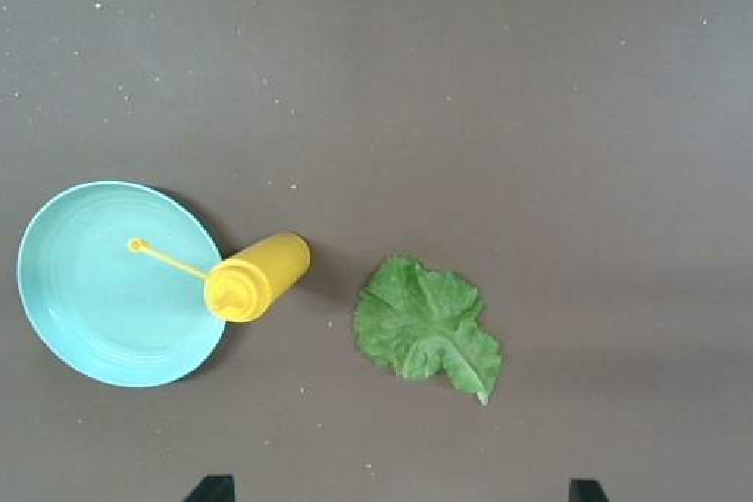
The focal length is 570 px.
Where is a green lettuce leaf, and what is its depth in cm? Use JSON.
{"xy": [416, 327], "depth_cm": 55.0}
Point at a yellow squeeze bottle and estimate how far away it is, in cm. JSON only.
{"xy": [243, 286], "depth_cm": 39.7}
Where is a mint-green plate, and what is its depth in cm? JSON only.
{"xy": [125, 318], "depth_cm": 55.7}
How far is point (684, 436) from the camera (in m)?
0.58
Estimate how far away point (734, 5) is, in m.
0.49
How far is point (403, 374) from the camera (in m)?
0.55
